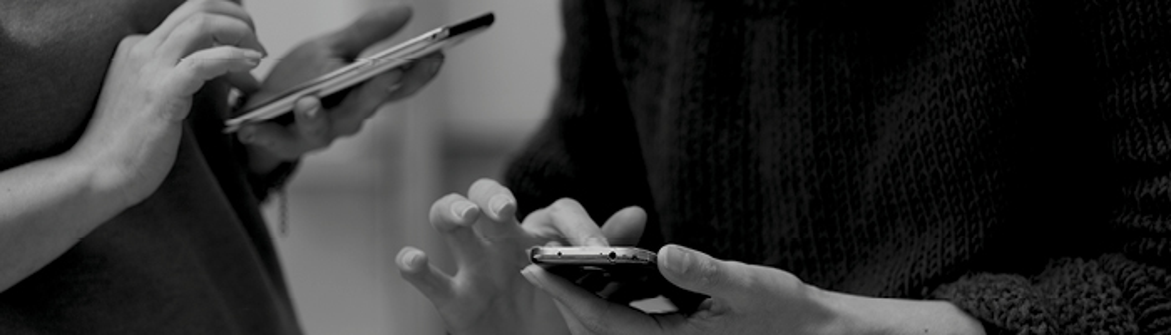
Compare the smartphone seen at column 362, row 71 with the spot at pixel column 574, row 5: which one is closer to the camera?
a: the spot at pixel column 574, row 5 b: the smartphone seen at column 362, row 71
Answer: b
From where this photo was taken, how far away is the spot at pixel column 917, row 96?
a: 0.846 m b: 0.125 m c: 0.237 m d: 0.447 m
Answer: a
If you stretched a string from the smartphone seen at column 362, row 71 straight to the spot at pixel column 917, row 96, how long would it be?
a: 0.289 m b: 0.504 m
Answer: a
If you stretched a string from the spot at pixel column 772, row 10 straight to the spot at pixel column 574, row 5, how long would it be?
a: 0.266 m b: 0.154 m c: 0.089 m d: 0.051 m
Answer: b
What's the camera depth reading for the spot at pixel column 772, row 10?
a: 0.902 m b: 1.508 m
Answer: a
